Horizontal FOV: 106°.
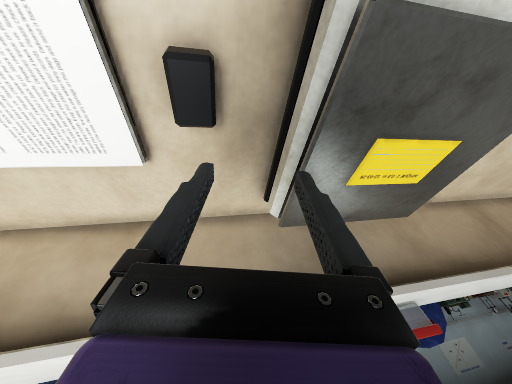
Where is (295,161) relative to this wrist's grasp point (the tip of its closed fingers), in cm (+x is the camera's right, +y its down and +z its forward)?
(5.4, -2.7, 9.1)

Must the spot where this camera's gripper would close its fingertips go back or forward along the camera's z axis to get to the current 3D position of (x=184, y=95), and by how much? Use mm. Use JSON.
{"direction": "forward", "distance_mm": 46}

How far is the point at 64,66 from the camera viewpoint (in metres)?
0.18

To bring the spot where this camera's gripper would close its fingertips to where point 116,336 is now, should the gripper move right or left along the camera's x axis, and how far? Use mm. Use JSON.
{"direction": "left", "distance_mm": 31}

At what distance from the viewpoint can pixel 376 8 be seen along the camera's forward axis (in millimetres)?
131

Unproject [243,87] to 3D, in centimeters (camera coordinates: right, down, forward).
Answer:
(-1.6, -13.3, 24.6)

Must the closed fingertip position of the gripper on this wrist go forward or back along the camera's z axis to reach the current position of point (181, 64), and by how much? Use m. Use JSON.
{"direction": "forward", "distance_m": 0.024}

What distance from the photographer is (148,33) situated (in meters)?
0.19

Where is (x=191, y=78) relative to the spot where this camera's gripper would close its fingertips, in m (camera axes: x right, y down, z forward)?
(-0.067, -0.105, 0.034)

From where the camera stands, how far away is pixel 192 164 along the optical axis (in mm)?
323

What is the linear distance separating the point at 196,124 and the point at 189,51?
2.92 inches

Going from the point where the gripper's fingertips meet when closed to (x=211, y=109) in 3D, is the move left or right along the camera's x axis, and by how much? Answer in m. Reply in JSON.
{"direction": "left", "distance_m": 0.052}

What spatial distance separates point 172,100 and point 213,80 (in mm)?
52

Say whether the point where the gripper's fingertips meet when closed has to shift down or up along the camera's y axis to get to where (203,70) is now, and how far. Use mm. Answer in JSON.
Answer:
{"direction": "up", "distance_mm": 111}

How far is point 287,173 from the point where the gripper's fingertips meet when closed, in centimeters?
12.1

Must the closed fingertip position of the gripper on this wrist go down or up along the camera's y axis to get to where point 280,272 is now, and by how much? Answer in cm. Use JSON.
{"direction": "down", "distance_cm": 4.0}

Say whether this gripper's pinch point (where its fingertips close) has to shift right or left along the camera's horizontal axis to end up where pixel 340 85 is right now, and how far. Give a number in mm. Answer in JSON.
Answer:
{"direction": "right", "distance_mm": 74}

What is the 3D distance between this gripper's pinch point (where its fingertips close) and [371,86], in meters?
0.13

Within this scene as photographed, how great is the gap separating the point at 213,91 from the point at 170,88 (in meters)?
0.04

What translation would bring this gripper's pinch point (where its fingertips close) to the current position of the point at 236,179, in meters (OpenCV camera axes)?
(-0.036, -0.010, 0.199)
